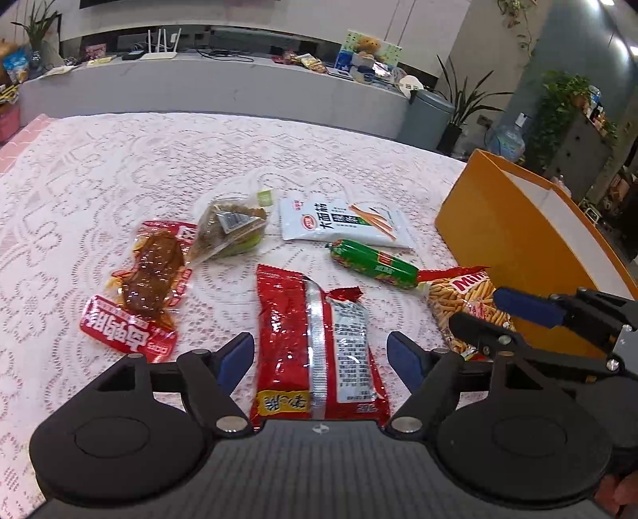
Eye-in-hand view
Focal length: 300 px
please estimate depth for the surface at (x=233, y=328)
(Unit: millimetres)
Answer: 201 mm
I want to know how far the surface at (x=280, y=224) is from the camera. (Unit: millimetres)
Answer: 286 mm
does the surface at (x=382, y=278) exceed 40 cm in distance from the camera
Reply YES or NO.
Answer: NO
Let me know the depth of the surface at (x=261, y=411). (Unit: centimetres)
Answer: 15.2 cm
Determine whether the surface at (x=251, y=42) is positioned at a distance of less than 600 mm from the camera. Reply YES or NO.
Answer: NO
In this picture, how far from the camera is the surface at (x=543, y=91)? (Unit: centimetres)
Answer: 170.9 cm
